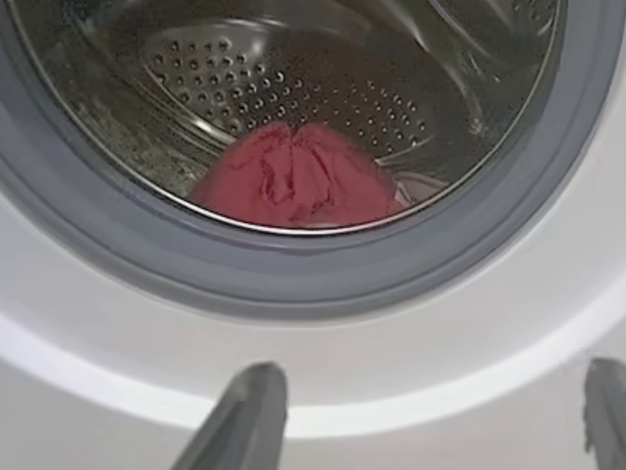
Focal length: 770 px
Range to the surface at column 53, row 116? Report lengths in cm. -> 47.8 cm from the camera.
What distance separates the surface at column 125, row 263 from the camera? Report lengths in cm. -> Approximately 45.2 cm.
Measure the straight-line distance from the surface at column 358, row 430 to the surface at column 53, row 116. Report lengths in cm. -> The distance is about 26.0 cm.
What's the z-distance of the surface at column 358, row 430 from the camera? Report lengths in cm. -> Depth: 48.6 cm.
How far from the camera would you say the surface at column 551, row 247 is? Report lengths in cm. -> It's roughly 42.2 cm from the lens.
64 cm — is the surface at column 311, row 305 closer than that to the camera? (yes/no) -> yes
